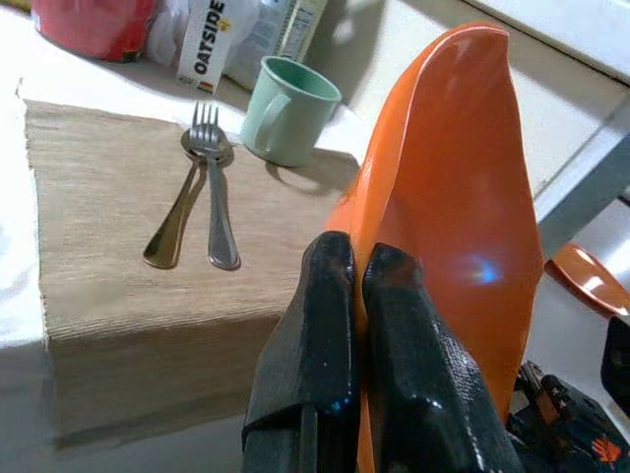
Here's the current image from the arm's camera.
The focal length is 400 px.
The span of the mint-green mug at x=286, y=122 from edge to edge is 7.4 cm.
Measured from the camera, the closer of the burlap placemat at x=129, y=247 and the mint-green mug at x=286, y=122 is the burlap placemat.
